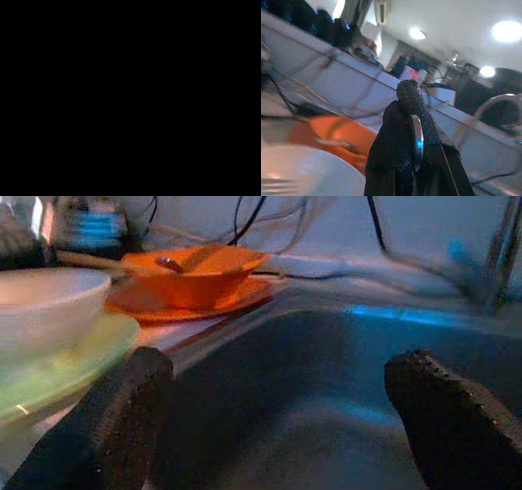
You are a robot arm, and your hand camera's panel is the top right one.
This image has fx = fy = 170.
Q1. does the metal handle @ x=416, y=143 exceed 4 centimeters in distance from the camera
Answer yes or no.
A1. Yes

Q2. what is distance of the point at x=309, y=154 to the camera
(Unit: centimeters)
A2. 23.5 centimeters

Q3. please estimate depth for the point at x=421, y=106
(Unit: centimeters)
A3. 8.2 centimeters

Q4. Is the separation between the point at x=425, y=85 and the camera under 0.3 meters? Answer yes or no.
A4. No

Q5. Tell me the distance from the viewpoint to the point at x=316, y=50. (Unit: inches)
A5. 20.8 inches

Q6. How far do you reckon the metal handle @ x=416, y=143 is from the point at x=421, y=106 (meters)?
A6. 0.025 meters

